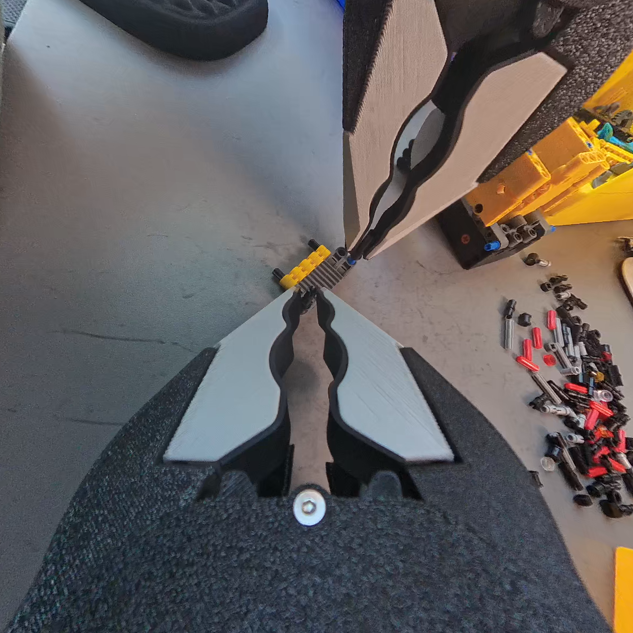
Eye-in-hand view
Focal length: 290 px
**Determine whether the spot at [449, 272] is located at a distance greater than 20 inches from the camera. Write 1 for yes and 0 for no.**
0

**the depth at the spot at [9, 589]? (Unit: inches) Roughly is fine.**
Close to 4 inches.

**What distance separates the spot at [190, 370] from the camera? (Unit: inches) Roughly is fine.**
Estimated at 3 inches.

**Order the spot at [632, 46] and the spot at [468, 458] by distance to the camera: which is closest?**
That would be the spot at [468, 458].

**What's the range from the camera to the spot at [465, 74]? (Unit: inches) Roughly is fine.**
Roughly 4 inches.

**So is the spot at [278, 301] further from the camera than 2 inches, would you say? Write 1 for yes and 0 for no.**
1

